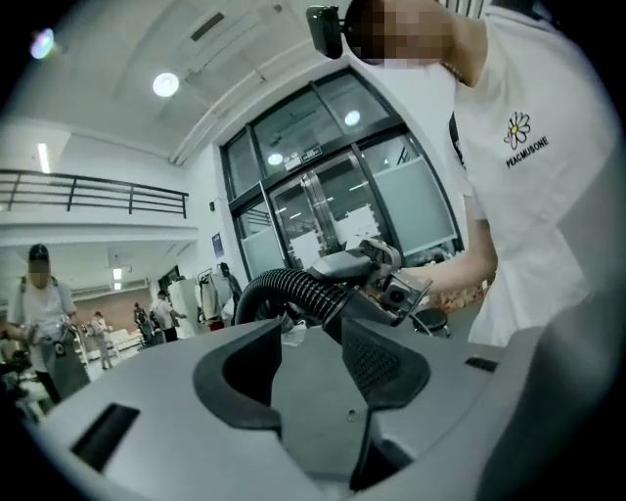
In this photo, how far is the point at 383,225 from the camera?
6.537 feet

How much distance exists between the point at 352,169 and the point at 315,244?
4.315 ft

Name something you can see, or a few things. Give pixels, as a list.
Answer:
- hose (285,291)

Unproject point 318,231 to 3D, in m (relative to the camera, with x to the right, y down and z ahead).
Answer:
(0.108, -0.255, 2.350)

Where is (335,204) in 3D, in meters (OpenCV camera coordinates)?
(0.363, -0.673, 2.235)

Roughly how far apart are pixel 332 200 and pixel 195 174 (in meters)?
3.639

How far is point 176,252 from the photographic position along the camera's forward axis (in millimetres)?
3394

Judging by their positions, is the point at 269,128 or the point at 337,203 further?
the point at 269,128

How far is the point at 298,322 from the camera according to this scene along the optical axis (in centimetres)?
254.1

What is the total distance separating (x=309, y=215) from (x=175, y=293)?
12.259 ft

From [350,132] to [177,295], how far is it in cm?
497.4

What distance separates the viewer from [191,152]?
9.609ft

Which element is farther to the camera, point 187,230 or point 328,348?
point 187,230

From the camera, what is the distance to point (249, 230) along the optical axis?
2.996 meters

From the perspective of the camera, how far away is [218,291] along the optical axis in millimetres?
2221

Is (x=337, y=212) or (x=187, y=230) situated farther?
(x=187, y=230)

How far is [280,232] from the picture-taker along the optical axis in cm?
258.0

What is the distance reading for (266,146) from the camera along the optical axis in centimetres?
280.1
